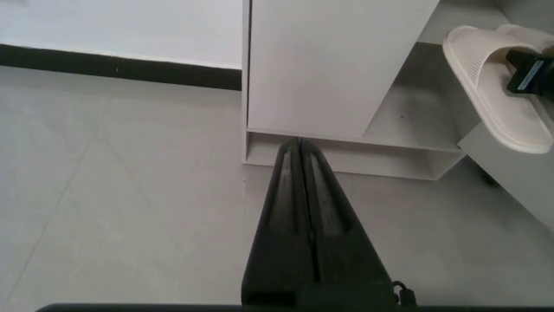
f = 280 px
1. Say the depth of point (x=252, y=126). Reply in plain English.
The distance between the lens and point (x=252, y=126) is 524 mm.
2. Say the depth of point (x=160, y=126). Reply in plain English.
The distance between the lens and point (x=160, y=126) is 662 mm.
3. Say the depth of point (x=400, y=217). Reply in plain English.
The distance between the lens and point (x=400, y=217) is 619 mm.
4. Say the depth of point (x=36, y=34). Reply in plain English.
The distance between the lens and point (x=36, y=34) is 644 mm.
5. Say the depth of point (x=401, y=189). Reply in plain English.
The distance between the lens and point (x=401, y=189) is 659 mm.
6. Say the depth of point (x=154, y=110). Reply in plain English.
The distance between the lens and point (x=154, y=110) is 684 mm.
